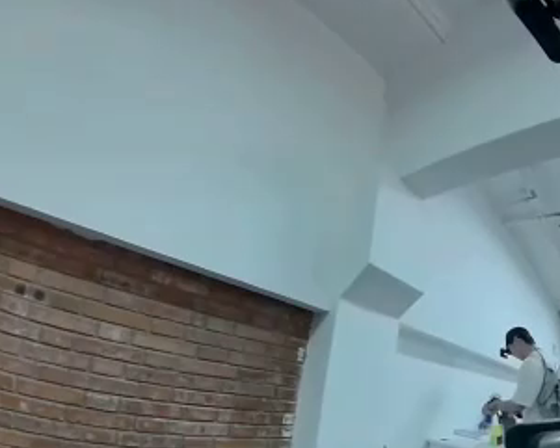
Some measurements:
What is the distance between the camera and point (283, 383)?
112.9 centimetres
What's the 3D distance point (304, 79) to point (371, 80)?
58.8 centimetres
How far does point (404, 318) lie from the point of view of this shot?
141.3 centimetres
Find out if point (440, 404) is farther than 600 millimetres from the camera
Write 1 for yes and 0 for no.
1
